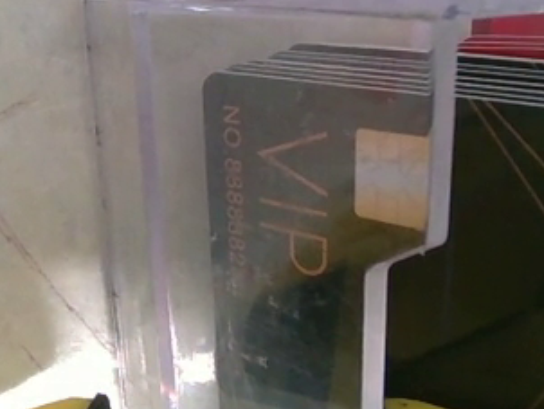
depth of the point at <420, 355>
In inches, please.
=> The camera is 3.4 inches from the point at <420, 355>.
Could you estimate how far the point at <112, 254> is from the camera? In inches, please.
=> Around 4.0 inches.
Need depth of the point at <152, 175> from the camera. In inches, please.
=> Roughly 3.9 inches from the viewpoint.
At what distance from the camera does the point at <184, 56> appear? In inches, please.
=> 3.8 inches, roughly.
How much distance separates the camera from the point at <125, 157>? In inches, please.
=> The depth is 3.9 inches.
From the camera, how far is the point at <35, 81>? In inches, please.
=> About 3.5 inches from the camera.
Find the depth of the point at <204, 265>. In inches, please.
=> Roughly 4.1 inches from the viewpoint.
